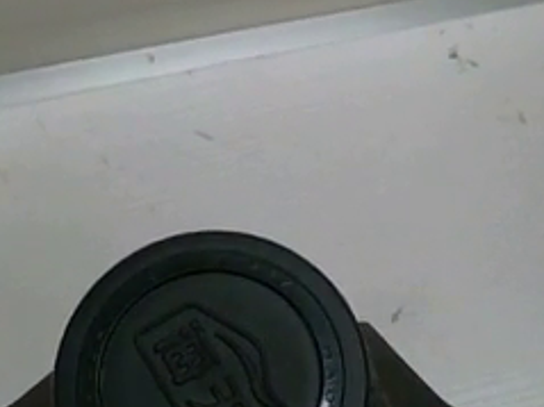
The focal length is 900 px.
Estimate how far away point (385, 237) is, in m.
0.390
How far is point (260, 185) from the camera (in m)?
0.397
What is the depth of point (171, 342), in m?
0.094
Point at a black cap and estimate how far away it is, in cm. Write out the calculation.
Position in the image: (210, 360)
Edge pixels: (55, 388), (365, 388)
Span in the image = 365 - 55 = 310 px
Actual span ≈ 3.3 cm
Distance = focal length × actual span / span in the image = 900 × 3.3 / 310 = 9.6 cm
